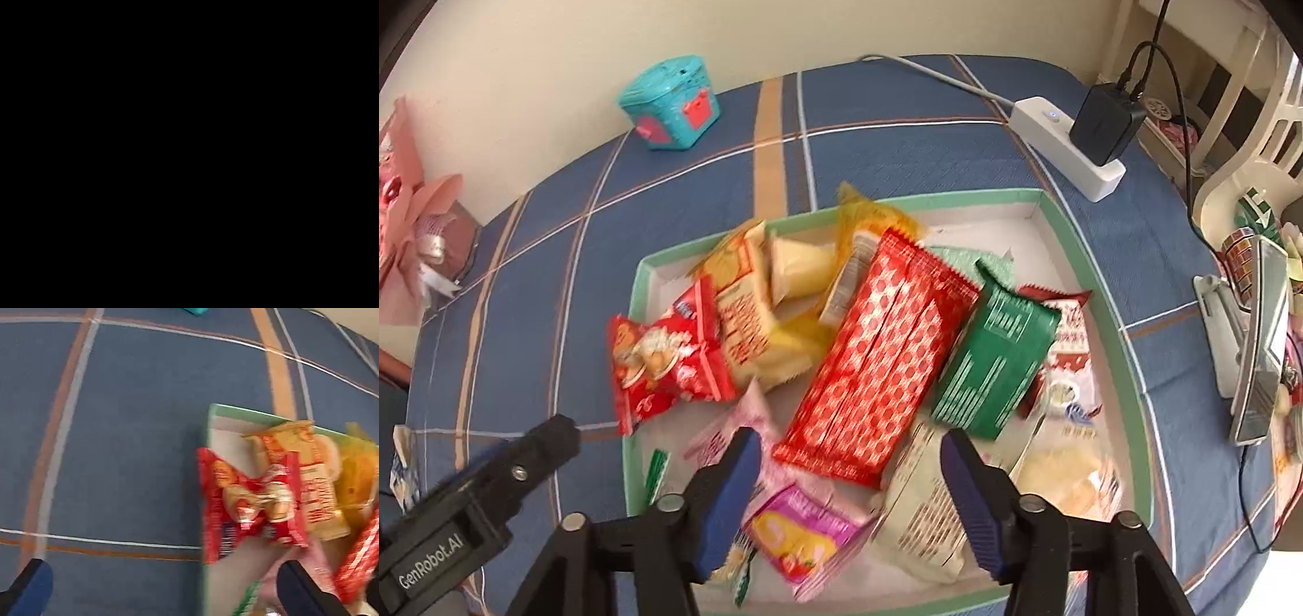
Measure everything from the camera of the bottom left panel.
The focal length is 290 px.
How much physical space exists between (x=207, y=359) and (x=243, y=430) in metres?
0.088

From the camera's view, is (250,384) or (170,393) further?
(250,384)

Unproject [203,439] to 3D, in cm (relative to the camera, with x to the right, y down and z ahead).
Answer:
(1.2, -1.9, 24.7)

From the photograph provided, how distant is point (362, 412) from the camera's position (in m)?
0.338

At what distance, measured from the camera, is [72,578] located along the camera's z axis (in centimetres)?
17.4

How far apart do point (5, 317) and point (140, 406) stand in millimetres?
209

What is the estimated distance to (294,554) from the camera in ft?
0.634

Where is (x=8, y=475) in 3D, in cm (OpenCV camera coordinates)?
(-13.7, 0.8, 19.1)

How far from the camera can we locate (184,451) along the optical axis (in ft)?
0.780

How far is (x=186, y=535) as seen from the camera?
0.208m

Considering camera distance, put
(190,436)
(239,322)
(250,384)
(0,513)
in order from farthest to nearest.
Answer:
(239,322), (250,384), (190,436), (0,513)

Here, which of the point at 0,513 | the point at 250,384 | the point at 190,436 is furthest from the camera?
the point at 250,384

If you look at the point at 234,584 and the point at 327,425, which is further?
the point at 327,425

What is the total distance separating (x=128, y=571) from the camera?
0.187 metres

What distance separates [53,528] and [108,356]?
169mm

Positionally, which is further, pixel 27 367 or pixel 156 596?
pixel 27 367

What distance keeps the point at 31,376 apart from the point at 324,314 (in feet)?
1.510

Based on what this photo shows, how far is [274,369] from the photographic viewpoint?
31.2 cm

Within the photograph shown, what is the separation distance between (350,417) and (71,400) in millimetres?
318

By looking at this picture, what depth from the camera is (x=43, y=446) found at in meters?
0.208

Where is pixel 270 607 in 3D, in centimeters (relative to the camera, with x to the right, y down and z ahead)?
(5.5, 9.3, 16.7)

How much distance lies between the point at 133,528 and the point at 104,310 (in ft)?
0.809

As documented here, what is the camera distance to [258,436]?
0.229m
